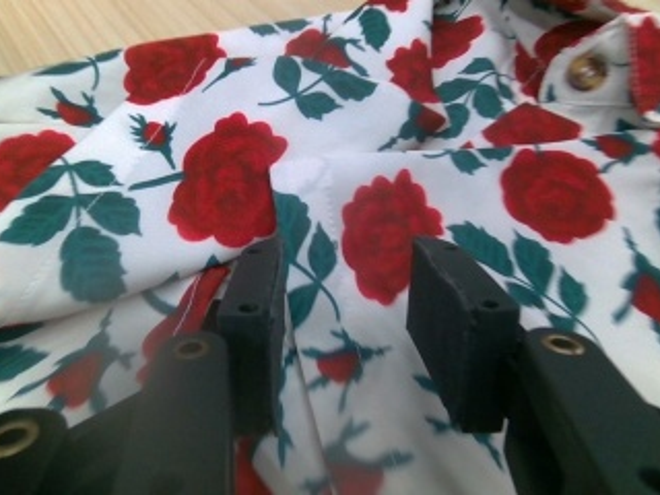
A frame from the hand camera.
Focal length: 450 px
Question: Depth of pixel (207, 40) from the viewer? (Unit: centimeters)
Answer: 15.7cm

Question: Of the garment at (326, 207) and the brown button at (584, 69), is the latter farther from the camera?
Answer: Yes

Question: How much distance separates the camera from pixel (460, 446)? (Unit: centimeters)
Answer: 10.6cm

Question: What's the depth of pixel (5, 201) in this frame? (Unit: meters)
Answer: 0.117m

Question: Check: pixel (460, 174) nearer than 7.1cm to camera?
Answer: No

